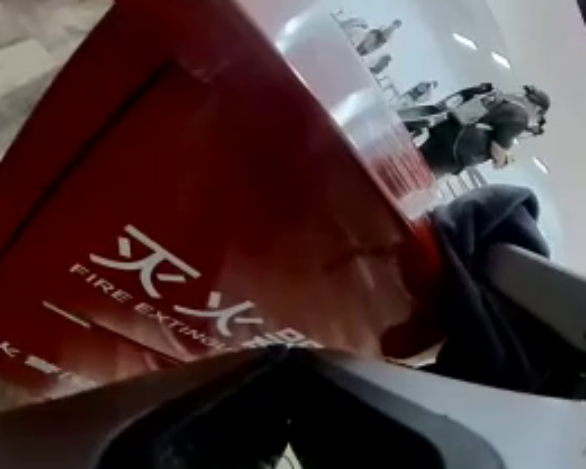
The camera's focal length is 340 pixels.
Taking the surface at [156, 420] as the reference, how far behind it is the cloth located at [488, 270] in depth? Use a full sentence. Relative to the camera, the cloth located at [488, 270] is deeper than the surface at [156, 420] by 9.6 centimetres.
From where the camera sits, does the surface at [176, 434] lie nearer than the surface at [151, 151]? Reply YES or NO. YES.
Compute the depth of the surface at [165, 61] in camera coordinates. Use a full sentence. Measured from the camera, the surface at [165, 61] is 9.4 centimetres away.
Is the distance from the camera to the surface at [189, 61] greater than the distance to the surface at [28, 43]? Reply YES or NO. NO.
